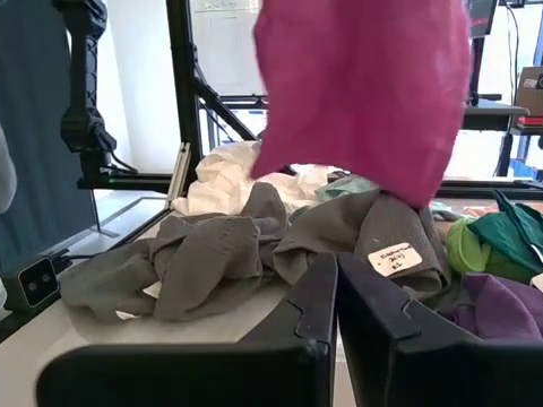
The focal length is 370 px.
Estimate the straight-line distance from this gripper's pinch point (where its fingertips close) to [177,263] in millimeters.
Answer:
313

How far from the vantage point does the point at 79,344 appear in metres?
0.370

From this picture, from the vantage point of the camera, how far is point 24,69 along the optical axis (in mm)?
2067

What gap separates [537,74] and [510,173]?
0.944 metres

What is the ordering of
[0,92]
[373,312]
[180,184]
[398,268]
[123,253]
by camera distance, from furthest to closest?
1. [0,92]
2. [180,184]
3. [123,253]
4. [398,268]
5. [373,312]

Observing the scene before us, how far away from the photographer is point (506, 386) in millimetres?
34

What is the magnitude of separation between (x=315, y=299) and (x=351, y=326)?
0.058 feet

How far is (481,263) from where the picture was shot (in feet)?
1.248

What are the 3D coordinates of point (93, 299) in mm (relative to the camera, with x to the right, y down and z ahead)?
(-189, 102, 408)

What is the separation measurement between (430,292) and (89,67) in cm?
74.1

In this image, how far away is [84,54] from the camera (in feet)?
2.421

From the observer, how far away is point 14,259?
2183mm

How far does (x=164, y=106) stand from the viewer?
10.921 feet

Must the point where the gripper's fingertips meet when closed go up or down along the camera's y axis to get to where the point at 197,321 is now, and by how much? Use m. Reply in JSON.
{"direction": "down", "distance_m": 0.104}

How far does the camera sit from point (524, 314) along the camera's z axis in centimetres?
27.4

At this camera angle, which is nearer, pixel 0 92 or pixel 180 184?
pixel 180 184

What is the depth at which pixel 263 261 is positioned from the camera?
0.429 m

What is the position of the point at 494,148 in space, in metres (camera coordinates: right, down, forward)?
(1.753, -0.431, 2.741)

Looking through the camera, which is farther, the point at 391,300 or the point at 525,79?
the point at 525,79

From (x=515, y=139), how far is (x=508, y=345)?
11.133 ft

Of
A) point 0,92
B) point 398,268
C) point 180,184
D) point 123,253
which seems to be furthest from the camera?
point 0,92

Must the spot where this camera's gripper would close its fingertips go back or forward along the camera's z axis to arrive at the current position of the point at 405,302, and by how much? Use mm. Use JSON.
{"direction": "back", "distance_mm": 37}

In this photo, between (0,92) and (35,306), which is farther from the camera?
(0,92)

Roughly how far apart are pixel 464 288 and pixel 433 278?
31 millimetres

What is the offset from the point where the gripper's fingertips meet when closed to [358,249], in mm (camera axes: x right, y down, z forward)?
(78, 33, 303)

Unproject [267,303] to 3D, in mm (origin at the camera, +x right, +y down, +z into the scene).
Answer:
(-3, 111, 411)

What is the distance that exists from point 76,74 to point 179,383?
0.848m
